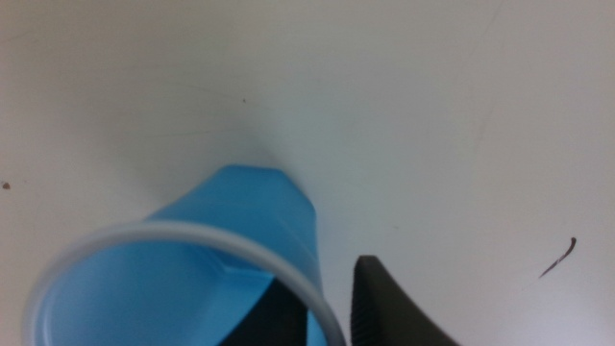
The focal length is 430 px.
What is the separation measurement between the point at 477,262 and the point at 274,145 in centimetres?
9.3

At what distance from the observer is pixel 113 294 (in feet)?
0.554

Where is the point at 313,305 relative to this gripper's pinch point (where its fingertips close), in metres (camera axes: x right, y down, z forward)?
(-0.004, 0.023, 0.060)

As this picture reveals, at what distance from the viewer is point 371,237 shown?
176 mm

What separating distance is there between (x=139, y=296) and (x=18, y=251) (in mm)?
71

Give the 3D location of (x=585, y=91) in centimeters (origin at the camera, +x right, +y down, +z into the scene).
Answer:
(9.6, -2.8, 15.0)

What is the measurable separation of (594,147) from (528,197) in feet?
0.092

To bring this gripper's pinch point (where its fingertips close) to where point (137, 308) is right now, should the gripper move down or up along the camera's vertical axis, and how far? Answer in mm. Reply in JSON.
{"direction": "down", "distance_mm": 21}

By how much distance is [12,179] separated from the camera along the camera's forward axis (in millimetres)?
184

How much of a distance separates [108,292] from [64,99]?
0.252ft

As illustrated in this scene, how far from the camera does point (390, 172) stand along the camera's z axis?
16.7cm

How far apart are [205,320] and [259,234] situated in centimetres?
4.0

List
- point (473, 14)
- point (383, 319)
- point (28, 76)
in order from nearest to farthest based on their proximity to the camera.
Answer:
point (383, 319) < point (473, 14) < point (28, 76)

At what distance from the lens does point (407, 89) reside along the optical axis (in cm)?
15.6

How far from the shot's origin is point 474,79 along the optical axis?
0.153 m

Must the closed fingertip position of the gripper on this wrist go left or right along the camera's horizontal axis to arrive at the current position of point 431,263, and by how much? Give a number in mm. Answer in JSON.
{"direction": "right", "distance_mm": 44}

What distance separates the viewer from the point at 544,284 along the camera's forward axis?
0.175 metres

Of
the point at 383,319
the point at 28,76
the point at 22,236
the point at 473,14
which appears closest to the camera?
the point at 383,319

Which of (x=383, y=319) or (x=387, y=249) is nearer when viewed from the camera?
(x=383, y=319)

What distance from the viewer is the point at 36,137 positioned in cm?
17.6

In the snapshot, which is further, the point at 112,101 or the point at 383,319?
the point at 112,101

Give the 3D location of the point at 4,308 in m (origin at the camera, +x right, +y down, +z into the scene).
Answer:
(-0.145, 0.065, 0.207)

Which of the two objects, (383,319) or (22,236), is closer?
(383,319)

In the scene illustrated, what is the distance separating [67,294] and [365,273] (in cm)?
13.4

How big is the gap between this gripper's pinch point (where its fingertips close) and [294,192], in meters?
0.059

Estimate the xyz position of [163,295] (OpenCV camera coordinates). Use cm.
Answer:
(-5.6, 4.8, 17.1)

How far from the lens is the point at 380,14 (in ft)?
0.489
